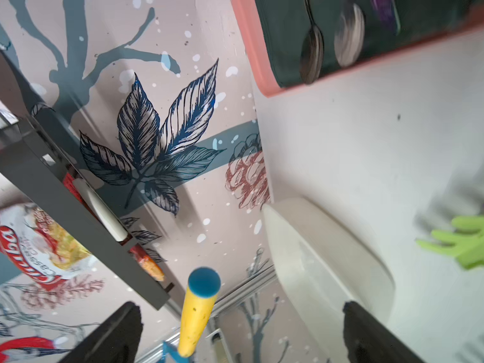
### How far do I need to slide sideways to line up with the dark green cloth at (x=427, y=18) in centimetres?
right: 11.7

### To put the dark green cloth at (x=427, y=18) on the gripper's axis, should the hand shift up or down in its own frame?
up

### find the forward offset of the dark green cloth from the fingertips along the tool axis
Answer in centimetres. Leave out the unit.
10.3

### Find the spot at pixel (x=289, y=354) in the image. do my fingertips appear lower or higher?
higher

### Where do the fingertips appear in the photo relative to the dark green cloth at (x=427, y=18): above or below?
below

